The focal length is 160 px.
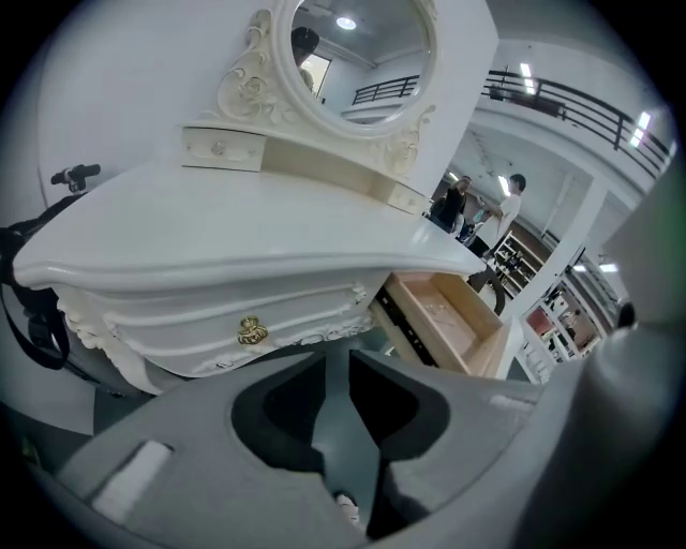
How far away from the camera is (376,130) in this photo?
1.332 feet

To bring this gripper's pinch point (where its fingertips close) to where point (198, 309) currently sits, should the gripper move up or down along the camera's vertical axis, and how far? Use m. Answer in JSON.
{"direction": "up", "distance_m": 0.020}

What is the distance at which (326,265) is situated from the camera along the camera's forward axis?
0.476 feet

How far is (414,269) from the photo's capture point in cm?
23.8

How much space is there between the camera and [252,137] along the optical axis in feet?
0.794

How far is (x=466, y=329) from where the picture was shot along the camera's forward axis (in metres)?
0.364

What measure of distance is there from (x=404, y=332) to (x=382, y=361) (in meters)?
0.187

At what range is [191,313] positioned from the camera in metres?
0.110

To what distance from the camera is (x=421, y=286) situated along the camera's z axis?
445 millimetres

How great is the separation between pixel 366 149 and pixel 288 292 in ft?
1.691

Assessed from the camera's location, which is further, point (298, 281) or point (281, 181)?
point (281, 181)

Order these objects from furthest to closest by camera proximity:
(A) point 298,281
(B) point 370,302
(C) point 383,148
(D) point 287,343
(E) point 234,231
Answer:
(C) point 383,148 → (B) point 370,302 → (D) point 287,343 → (A) point 298,281 → (E) point 234,231

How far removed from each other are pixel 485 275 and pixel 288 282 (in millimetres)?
1572

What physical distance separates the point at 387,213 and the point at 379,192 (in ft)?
0.568

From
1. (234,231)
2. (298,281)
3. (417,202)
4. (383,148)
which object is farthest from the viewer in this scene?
(417,202)

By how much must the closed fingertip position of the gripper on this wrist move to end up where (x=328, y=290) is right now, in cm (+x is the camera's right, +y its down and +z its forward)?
(-2.1, -3.1, 8.7)

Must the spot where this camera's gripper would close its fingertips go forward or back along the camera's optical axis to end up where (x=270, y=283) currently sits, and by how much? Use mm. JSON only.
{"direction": "forward", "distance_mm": 31}

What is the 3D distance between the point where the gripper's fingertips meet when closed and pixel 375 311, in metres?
0.195

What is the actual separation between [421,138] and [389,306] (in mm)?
636

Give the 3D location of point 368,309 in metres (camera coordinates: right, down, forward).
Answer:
(0.057, 0.074, 0.306)

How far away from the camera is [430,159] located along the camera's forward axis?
0.562 m

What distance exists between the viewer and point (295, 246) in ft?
0.450

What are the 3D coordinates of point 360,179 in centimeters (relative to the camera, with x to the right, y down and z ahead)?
(7.1, -30.0, 48.3)

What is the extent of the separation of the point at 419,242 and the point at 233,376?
333mm

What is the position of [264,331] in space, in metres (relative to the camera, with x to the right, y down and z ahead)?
(-0.080, 0.065, 0.158)

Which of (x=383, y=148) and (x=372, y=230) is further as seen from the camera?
(x=383, y=148)
